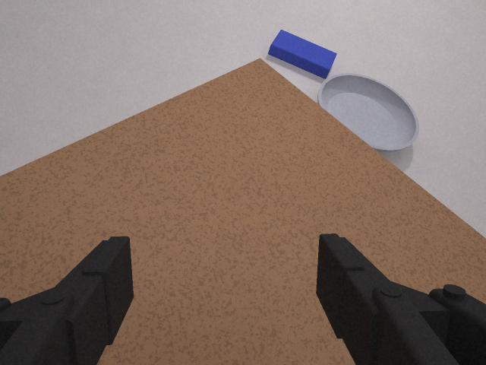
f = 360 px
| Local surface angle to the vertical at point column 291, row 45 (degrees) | 90 |
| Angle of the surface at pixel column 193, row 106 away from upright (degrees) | 90 |
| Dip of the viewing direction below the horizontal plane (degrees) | 53 |
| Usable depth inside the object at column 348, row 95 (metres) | 0.012 |
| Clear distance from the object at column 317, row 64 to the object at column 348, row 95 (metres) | 0.012 |
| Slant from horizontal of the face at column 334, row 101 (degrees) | 1 |
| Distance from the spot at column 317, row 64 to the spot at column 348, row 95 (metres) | 0.042 |
